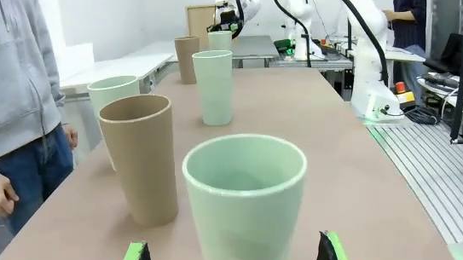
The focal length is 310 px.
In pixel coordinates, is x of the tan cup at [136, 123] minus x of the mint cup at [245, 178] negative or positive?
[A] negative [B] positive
A
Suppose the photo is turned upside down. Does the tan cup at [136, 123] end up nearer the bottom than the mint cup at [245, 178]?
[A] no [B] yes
B
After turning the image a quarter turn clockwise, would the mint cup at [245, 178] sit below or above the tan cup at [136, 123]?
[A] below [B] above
A
